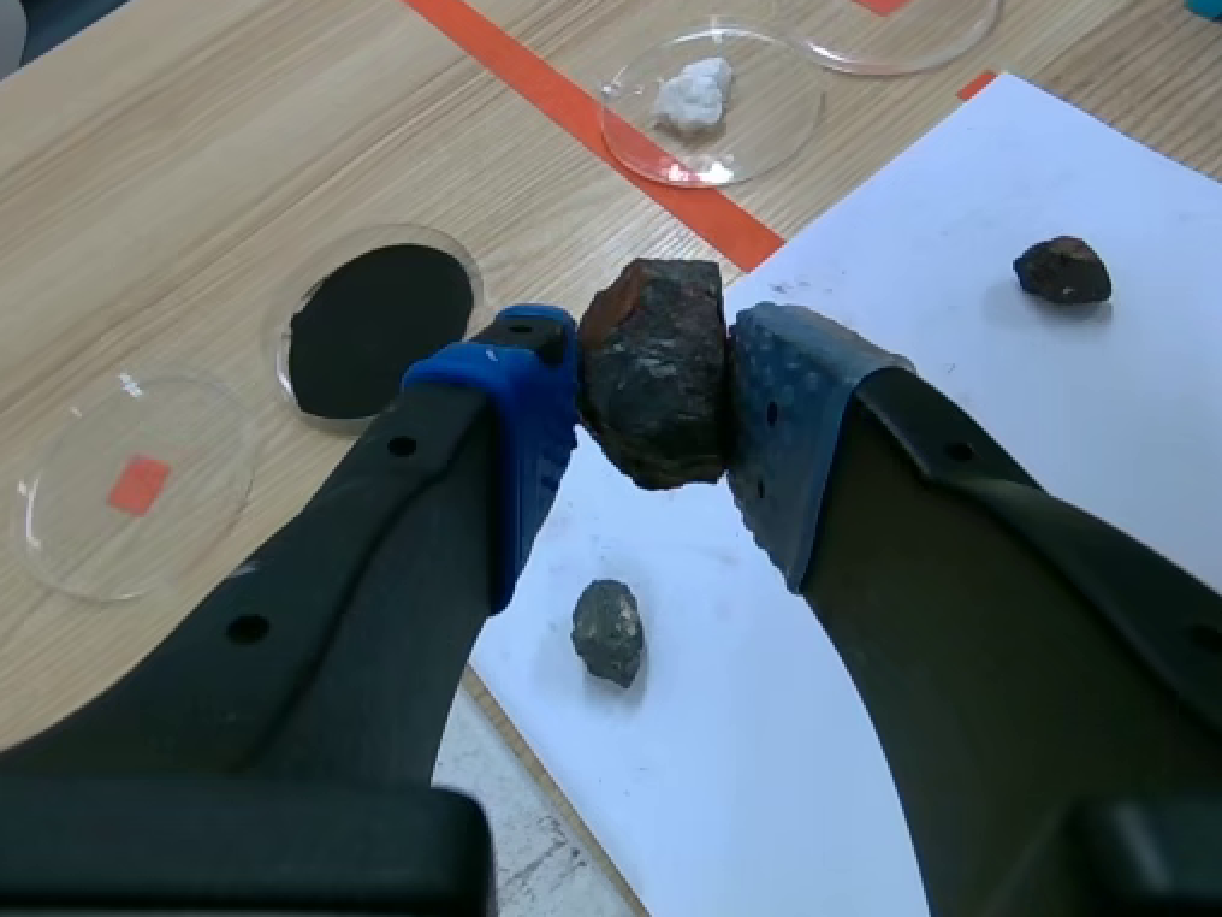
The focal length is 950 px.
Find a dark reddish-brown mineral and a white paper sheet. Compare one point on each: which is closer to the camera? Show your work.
Dark reddish-brown mineral: pixel (650, 333), depth ≈ 14.7 cm
White paper sheet: pixel (732, 783), depth ≈ 25.4 cm
Depths: 14.7 < 25.4
Answer: dark reddish-brown mineral
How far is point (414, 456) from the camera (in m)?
0.102
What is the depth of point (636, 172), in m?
0.382
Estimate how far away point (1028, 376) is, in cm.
30.1
